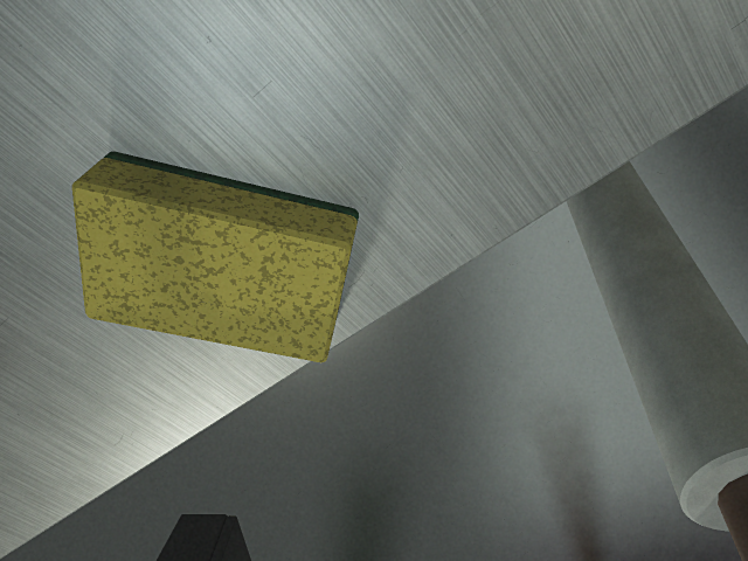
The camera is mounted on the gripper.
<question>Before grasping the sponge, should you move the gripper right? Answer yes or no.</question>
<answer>No.</answer>
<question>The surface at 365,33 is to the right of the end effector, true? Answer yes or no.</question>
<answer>No.</answer>
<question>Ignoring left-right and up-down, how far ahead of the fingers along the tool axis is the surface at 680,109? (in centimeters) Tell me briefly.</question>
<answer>Roughly 17.2 centimetres ahead of the tips.</answer>
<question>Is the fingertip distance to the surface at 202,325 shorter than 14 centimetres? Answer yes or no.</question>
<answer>No.</answer>
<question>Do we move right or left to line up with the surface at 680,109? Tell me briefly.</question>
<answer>Right, I think.</answer>
